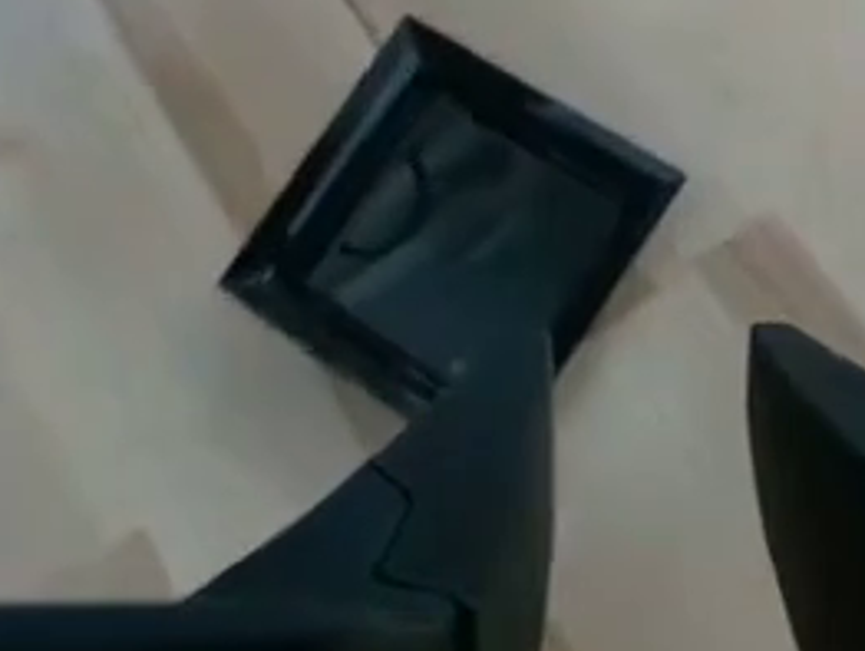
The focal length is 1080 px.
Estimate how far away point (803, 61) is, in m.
0.208
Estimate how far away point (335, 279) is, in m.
0.198
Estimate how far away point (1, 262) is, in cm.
21.8
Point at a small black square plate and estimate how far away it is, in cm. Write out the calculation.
Location: (463, 216)
Endpoints: (357, 376), (540, 97)
Span in pixels = sqrt((540 - 357)^2 + (376 - 97)^2) = 334 px
Real span ≈ 6.0 cm
Depth = focal length * real span / span in pixels = 1080 * 6.0 / 334 = 19.4 cm
